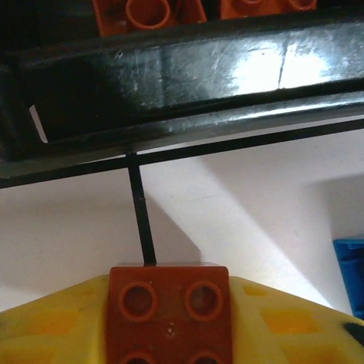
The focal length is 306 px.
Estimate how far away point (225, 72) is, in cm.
7.2
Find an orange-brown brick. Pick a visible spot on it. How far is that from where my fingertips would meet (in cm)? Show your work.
Where the fingertips would meet: pixel (167, 291), depth ≈ 9.4 cm
Orange-brown brick: pixel (169, 307), depth ≈ 7.5 cm
Forward = object depth - fingertip depth = 7.5 - 9.4 = -1.9 cm
Right of the fingertips ≈ 0.0 cm
Down from the fingertips ≈ -0.3 cm
Total distance = √(forward² + right² + down²) = √((-1.9)² + 0.0² + (-0.3)²) = 1.9 cm
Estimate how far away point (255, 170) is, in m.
0.108
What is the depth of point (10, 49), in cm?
6.3
